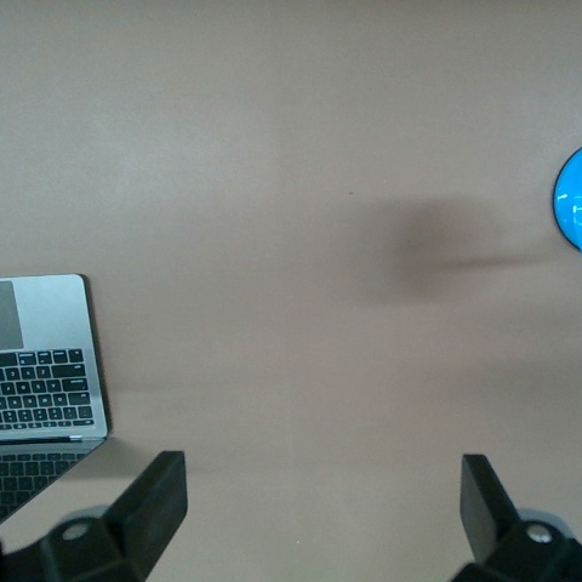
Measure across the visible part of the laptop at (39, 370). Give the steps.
Physical span ≈ 24.3 cm
Endpoints: (39, 277), (39, 491)
Span in the image = 491 - 277 = 214 px
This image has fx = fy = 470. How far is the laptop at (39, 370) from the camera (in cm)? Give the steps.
Distance from the camera = focal length × physical span / span in the image = 470 × 24.3 / 214 = 53.4 cm
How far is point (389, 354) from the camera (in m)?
0.585
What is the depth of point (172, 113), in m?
0.534
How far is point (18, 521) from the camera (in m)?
0.620
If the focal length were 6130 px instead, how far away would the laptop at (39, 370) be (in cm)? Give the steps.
Distance from the camera = focal length × physical span / span in the image = 6130 × 24.3 / 214 = 696.1 cm
